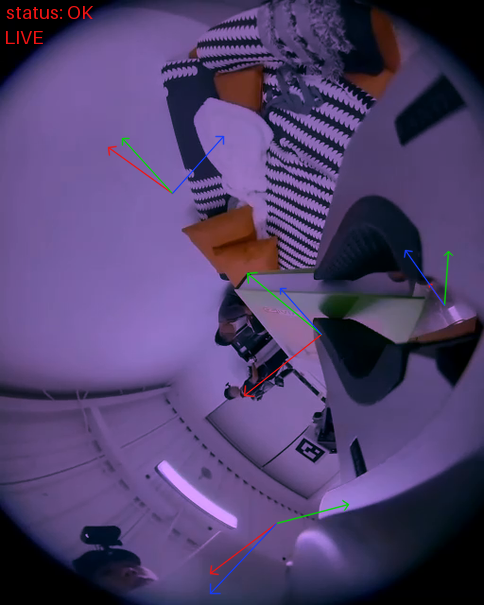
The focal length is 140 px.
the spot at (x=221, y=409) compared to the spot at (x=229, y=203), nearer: spot at (x=229, y=203)
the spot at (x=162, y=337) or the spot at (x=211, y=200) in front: spot at (x=211, y=200)
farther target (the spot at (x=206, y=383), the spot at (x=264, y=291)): spot at (x=206, y=383)
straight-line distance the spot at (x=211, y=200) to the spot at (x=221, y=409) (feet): 12.1
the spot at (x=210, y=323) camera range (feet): 7.0
